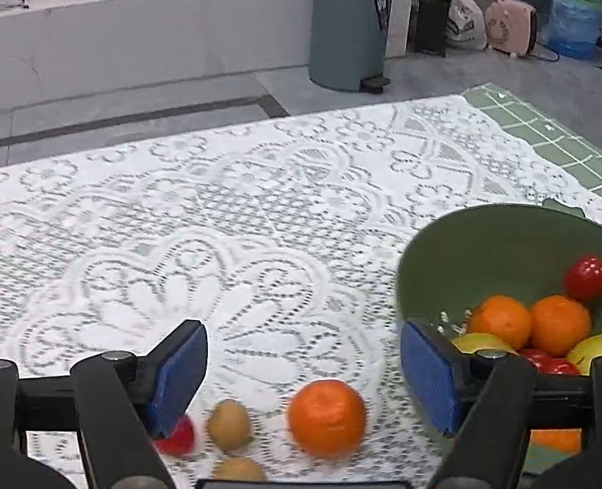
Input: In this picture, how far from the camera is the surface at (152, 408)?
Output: About 9.3 centimeters from the camera.
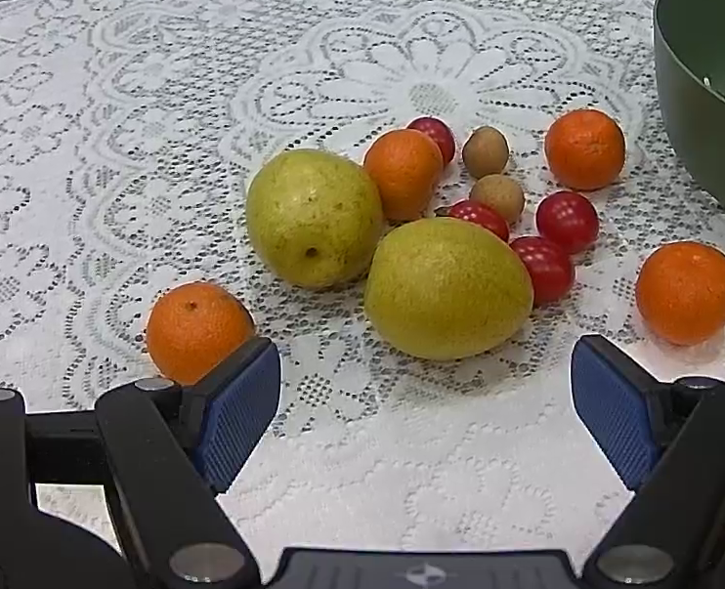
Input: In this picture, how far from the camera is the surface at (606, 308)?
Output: About 32.9 centimeters from the camera.
